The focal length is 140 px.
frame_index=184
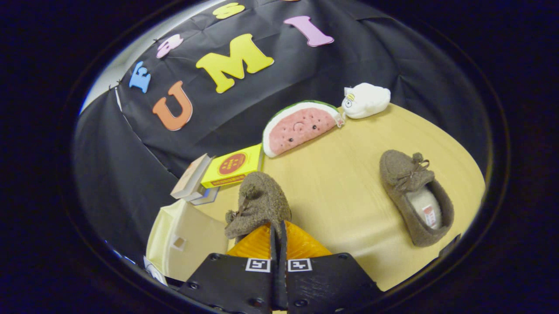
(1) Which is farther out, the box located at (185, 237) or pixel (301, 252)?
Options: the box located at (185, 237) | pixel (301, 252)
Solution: the box located at (185, 237)
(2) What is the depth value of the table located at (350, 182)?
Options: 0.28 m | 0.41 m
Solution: 0.28 m
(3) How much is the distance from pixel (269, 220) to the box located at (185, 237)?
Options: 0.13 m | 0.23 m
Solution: 0.23 m
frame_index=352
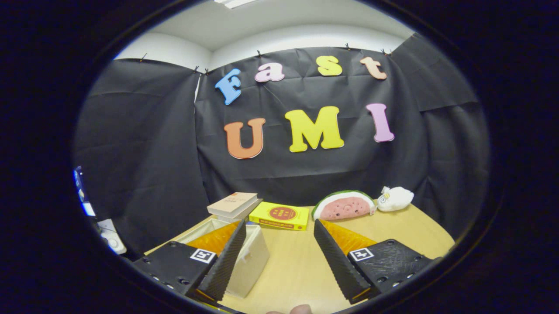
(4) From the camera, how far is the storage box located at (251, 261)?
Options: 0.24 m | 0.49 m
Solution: 0.24 m
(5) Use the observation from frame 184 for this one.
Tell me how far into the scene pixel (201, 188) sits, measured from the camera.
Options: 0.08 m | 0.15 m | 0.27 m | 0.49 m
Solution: 0.49 m
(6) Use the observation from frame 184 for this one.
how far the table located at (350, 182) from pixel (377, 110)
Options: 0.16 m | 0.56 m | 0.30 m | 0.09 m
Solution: 0.30 m
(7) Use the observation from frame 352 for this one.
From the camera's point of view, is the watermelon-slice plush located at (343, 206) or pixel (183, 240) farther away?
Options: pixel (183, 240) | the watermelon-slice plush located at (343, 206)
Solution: the watermelon-slice plush located at (343, 206)
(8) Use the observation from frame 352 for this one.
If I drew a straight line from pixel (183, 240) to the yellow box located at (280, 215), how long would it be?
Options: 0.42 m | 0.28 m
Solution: 0.42 m
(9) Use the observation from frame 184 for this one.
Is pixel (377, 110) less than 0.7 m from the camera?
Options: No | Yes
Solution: Yes
